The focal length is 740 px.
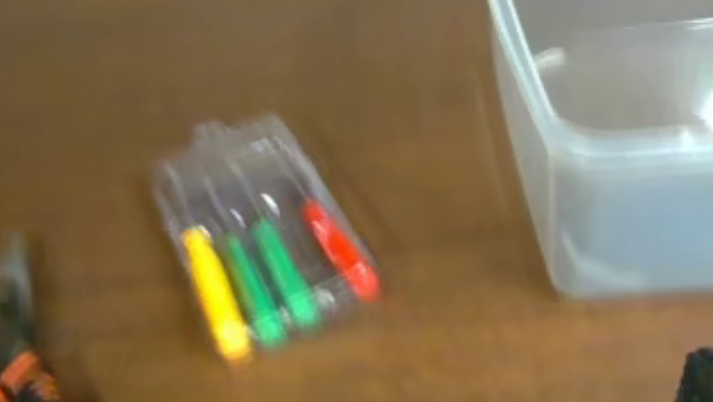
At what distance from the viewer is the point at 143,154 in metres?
0.383

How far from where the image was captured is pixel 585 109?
1.192 ft

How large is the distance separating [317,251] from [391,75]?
0.406ft

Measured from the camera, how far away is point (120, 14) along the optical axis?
1.570 ft

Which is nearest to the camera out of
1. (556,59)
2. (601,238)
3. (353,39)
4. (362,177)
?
(601,238)

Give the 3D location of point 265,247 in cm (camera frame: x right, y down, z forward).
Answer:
(-4.0, 2.0, 32.5)

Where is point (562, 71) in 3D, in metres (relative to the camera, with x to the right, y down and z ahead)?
(0.109, -0.069, 0.385)

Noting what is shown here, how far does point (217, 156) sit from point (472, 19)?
17.2 cm

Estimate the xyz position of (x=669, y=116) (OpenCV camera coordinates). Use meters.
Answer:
(0.150, -0.041, 0.354)

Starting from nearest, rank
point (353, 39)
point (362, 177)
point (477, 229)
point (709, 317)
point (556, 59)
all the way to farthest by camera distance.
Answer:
1. point (709, 317)
2. point (477, 229)
3. point (362, 177)
4. point (556, 59)
5. point (353, 39)

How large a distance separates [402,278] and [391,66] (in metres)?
0.142

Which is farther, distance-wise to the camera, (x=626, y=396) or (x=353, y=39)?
(x=353, y=39)

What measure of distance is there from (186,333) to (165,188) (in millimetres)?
83

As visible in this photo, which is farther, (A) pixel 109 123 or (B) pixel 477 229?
(A) pixel 109 123

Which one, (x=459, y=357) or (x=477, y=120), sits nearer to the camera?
(x=459, y=357)

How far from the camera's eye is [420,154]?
35.8 cm

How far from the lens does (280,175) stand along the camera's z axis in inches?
13.84

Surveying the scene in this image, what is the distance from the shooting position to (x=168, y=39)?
0.450 meters

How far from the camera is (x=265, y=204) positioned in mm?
343

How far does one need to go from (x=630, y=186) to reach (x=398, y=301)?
0.357ft

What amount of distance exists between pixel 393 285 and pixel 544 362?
67mm

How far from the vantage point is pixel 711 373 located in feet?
0.301

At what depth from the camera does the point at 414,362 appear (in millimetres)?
288
